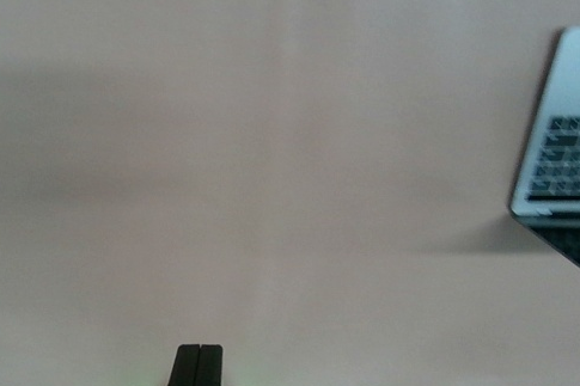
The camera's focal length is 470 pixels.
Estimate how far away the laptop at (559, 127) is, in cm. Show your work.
Actual size ~ 22.2 cm
Opposite edges: (559, 38), (559, 249)
Apparent size = 249 - 38 = 211 px
Depth = focal length * actual size / apparent size = 470 * 22.2 / 211 = 49.5 cm
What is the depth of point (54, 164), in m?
0.512
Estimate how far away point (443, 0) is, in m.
0.455
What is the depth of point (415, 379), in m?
0.659
